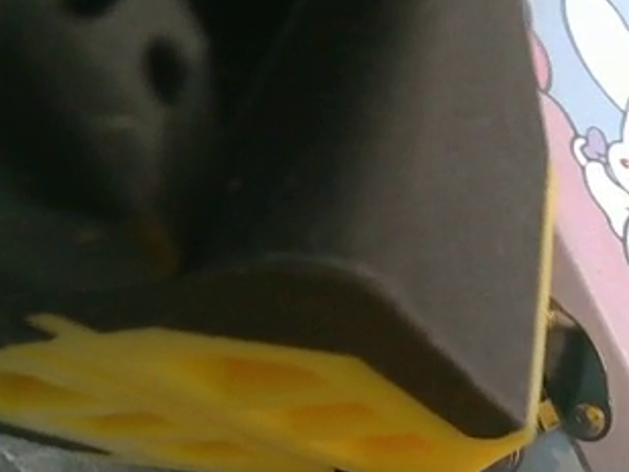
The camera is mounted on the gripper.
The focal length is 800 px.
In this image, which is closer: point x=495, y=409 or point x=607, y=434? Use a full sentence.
In this photo, of point x=495, y=409 and point x=607, y=434, the one closer to the camera is point x=495, y=409.
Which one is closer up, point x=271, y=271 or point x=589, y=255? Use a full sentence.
Comparing point x=271, y=271 and point x=589, y=255, the smaller distance from the camera belongs to point x=271, y=271.
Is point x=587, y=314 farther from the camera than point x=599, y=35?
no
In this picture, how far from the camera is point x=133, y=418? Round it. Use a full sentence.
From the lens, point x=133, y=418 is about 7 cm away.
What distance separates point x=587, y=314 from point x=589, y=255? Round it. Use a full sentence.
The estimated distance from point x=589, y=255 to point x=587, y=314 is 1 cm.
